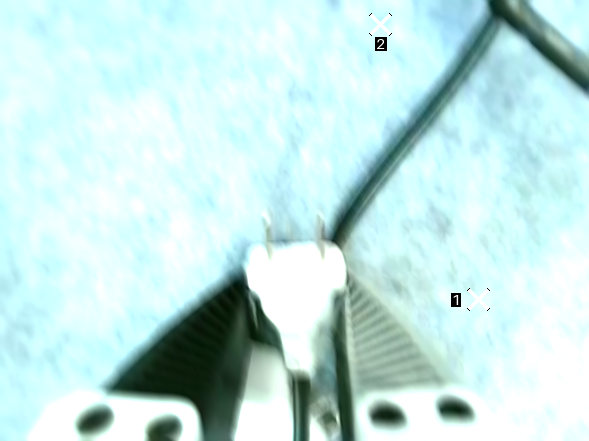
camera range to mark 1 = 149 millimetres.
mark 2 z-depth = 103 millimetres.
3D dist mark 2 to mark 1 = 100 millimetres.
